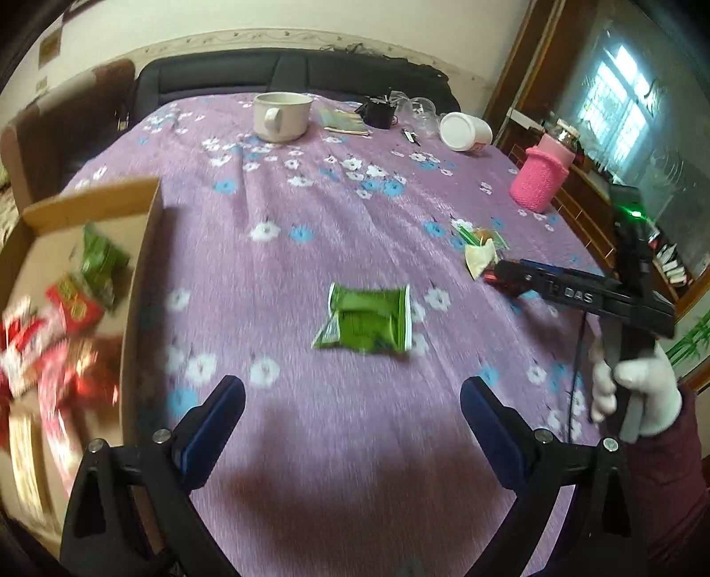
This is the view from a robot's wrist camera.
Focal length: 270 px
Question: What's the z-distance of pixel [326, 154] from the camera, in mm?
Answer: 318 millimeters.

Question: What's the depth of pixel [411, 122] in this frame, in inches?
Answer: I'd say 18.8 inches.

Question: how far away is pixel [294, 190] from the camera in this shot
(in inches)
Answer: Depth: 10.3 inches.

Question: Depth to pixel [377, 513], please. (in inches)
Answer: Looks like 4.5 inches.

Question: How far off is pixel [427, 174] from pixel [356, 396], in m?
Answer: That's roughly 0.332 meters.

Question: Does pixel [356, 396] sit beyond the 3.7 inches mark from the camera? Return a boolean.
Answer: True

